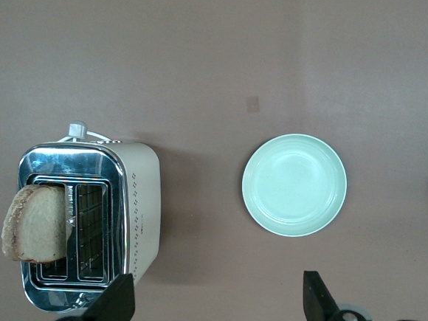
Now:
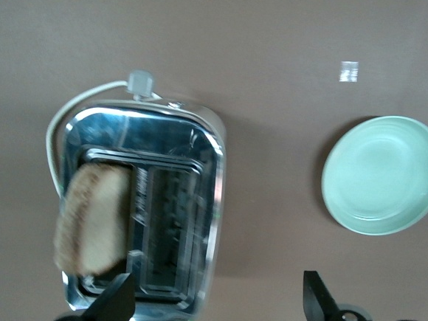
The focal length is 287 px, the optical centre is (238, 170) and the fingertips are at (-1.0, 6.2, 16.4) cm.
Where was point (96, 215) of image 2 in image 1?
[33, 217]
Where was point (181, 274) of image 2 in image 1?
[105, 265]
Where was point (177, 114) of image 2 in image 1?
[89, 146]
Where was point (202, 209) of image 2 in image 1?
[114, 212]
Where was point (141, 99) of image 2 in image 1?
[77, 140]
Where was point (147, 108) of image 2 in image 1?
[70, 144]
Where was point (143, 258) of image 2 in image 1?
[77, 253]
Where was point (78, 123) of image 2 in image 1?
[26, 158]
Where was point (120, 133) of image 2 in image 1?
[52, 163]
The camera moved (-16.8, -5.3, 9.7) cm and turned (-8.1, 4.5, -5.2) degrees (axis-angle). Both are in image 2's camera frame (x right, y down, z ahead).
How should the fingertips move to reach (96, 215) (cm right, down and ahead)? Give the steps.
Match in image 1: (33, 217)
Lens distortion: small
With the camera's turn undone = (33, 217) rotated by (8.1, -4.5, 5.2) degrees = (-3, 157)
Disparity in x = -3 - 96 = -99 px
Pixels from centre = -3 - 238 = -241 px
Depth = (focal length * move right - pixels from centre * move ahead) / disparity = (287 * (-16.8) - (-241) * 9.7) / (-99) = (-4821.6 - (-2337.7)) / (-99) = -2483.9 / (-99) = 25.1 cm
Right of the camera = (x - centre x) * depth / focal length = (96 - 238) * 25.1 / 287 = -12.4 cm
Down from the camera = (y - centre y) * depth / focal length = (215 - 170) * 25.1 / 287 = 3.9 cm
From the fingertips = (right, down, depth) - fingertips = (-12.4, 3.9, 25.1) - (-1.0, 6.2, 16.4) = (-11.4, -2.3, 8.7) cm
If I closed now, would that point be between the fingertips? no
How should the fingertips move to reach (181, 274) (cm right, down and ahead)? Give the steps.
Match in image 1: (105, 265)
Lens distortion: small
With the camera's turn undone = (105, 265) rotated by (8.1, -4.5, 5.2) degrees = (75, 211)
Disparity in x = 75 - 181 = -106 px
Pixels from centre = 75 - 238 = -163 px
Depth = (focal length * move right - pixels from centre * move ahead) / disparity = (287 * (-16.8) - (-163) * 9.7) / (-106) = (-4821.6 - (-1581.1)) / (-106) = -3240.5 / (-106) = 30.6 cm
Right of the camera ≈ -6.2 cm
Down from the camera ≈ 11.2 cm
From the fingertips = (right, down, depth) - fingertips = (-6.2, 11.2, 30.6) - (-1.0, 6.2, 16.4) = (-5.2, 5.0, 14.2) cm
If I closed now, would that point be between the fingertips? no
